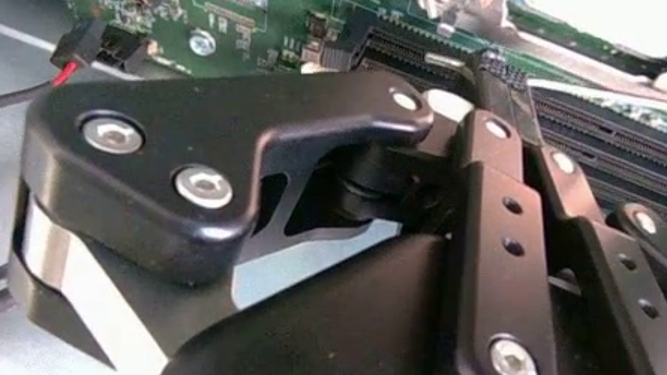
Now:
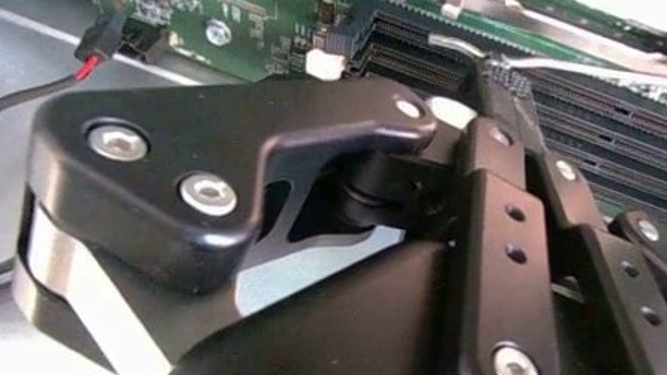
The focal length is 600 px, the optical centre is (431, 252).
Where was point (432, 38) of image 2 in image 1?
[426, 56]
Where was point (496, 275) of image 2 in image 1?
moved
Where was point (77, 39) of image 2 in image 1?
[51, 45]
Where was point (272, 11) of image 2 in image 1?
[261, 23]
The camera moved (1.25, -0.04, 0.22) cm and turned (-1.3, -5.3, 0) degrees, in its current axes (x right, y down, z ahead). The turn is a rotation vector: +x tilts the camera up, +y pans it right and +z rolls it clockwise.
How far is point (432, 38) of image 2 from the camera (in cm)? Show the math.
Same point in image 1: (426, 56)
Lens distortion: small
Without the rotation = (426, 56) rotated by (1.3, 5.3, 0) degrees = (482, 40)
Shift in x = 482 - 432 = 50 px
Pixels from centre = 482 - 431 = 51 px
Depth = (focal length * move right - pixels from centre * move ahead) / shift = (600 * 1.25 - 51 * 0.22) / 50 = (750 - 11.22) / 50 = 738.78 / 50 = 14.8 cm
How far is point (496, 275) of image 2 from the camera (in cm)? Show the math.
Same point in image 1: it moved, so can't triangulate
Estimated depth: about 7.4 cm
